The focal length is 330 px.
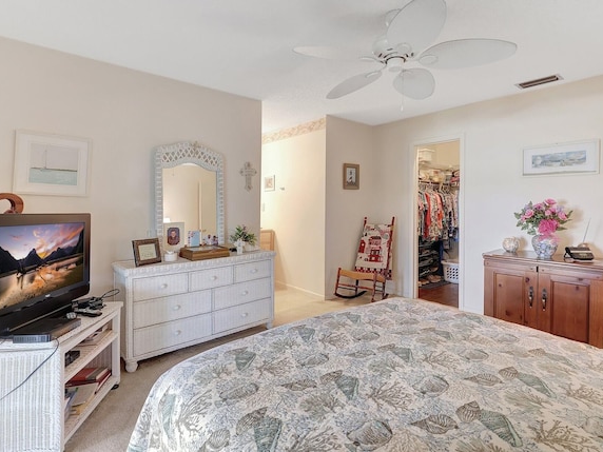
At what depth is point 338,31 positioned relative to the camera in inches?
86.2

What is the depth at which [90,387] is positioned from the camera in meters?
2.07

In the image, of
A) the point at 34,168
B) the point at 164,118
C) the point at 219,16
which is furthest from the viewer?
the point at 164,118

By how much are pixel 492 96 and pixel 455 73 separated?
90 cm

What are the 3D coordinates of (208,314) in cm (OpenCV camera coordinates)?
(-80, 76, 291)

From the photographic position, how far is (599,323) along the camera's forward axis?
2.53 m

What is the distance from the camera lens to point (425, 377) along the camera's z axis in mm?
1179

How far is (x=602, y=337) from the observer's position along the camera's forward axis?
254 centimetres

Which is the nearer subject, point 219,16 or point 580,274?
point 219,16

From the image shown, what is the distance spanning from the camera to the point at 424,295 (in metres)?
4.68

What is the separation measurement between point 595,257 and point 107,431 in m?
3.93

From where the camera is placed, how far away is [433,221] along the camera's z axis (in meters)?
4.86

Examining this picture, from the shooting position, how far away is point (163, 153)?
2.99 m

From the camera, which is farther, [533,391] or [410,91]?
[410,91]

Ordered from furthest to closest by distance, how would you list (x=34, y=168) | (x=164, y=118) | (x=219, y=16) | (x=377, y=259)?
1. (x=377, y=259)
2. (x=164, y=118)
3. (x=34, y=168)
4. (x=219, y=16)

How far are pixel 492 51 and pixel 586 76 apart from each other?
199 cm

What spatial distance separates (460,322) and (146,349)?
2.25 meters

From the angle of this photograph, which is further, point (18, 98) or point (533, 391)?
point (18, 98)

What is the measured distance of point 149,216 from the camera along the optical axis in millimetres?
3001

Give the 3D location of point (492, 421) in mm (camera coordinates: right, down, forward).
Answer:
(541, 553, 924)

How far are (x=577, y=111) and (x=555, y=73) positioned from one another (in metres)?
0.50

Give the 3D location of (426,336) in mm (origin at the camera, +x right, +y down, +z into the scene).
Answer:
(585, 517, 1541)

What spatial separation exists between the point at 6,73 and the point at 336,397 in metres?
2.98
